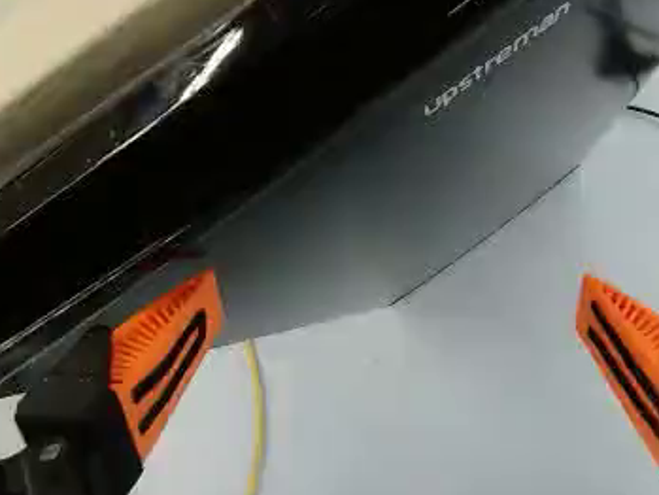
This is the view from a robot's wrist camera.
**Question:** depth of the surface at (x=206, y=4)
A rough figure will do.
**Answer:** The depth is 15 cm.

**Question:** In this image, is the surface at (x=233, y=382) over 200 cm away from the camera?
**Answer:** No.

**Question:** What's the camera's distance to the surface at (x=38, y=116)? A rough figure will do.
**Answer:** Approximately 16 cm.

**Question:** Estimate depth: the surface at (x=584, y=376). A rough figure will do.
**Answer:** Depth: 78 cm.

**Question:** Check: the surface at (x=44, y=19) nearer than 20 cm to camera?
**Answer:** Yes.

